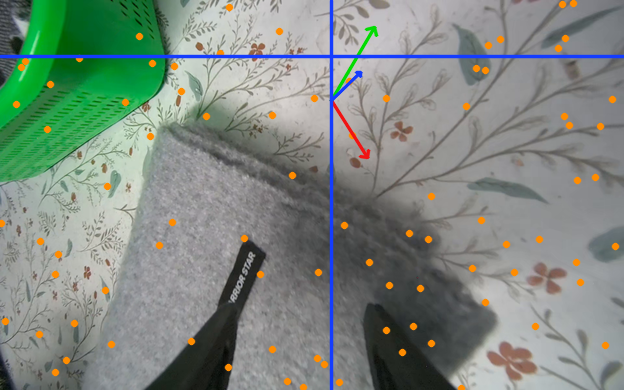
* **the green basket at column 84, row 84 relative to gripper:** 17 cm to the left, 8 cm up, 12 cm forward
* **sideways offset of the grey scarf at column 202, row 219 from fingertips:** 7 cm to the left
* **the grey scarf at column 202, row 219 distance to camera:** 15 cm
